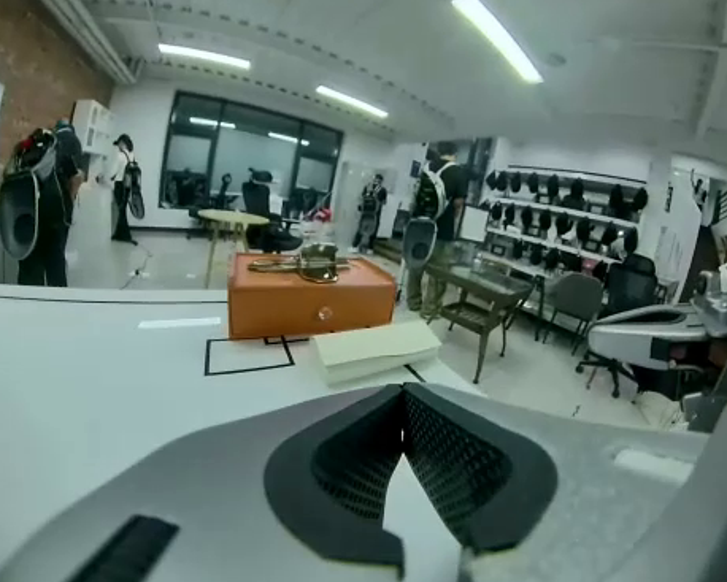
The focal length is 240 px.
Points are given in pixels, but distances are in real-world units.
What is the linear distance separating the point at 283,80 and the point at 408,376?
488.1 cm

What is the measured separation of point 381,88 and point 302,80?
1417 mm

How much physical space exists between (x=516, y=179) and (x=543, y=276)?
49.19 inches

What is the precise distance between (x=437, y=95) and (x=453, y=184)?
223.5 cm

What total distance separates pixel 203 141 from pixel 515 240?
547.1 centimetres

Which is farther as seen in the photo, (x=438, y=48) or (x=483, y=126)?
(x=483, y=126)

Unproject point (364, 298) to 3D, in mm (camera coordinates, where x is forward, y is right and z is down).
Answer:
(367, 1, 12)

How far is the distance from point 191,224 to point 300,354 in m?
4.891

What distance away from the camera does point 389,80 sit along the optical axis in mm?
2655

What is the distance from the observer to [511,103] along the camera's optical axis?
2267 millimetres

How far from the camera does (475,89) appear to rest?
2277mm

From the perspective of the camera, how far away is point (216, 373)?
23.9 cm

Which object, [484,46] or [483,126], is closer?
[484,46]

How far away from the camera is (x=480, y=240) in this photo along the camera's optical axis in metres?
2.568

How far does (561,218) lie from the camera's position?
6.597 feet

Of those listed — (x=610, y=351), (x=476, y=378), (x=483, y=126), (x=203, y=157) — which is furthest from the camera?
(x=203, y=157)

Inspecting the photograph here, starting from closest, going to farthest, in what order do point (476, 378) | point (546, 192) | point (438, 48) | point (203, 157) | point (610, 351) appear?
1. point (610, 351)
2. point (476, 378)
3. point (438, 48)
4. point (546, 192)
5. point (203, 157)

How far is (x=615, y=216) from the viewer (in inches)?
62.88

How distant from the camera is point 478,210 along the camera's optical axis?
243.4 cm

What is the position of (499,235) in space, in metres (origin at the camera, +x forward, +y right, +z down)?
(2.790, 1.795, -0.721)

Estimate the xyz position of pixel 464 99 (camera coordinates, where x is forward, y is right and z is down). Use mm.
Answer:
(2610, 1387, -2794)

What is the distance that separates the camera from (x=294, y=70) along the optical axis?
9.182 feet

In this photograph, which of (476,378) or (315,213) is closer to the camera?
(476,378)
